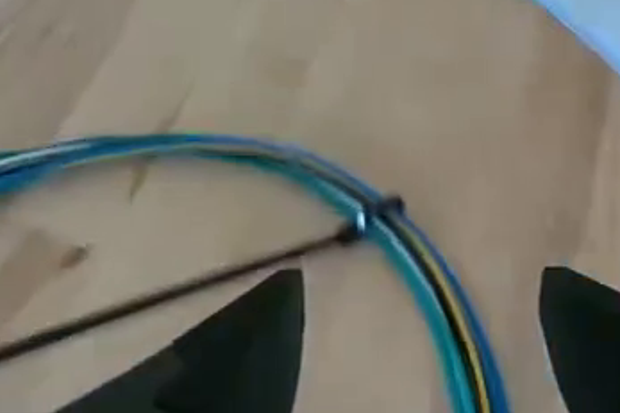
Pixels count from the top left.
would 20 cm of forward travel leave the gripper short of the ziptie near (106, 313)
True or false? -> false
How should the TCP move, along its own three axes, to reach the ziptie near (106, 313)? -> 10.4 cm left, 5.2 cm down, 8.2 cm forward
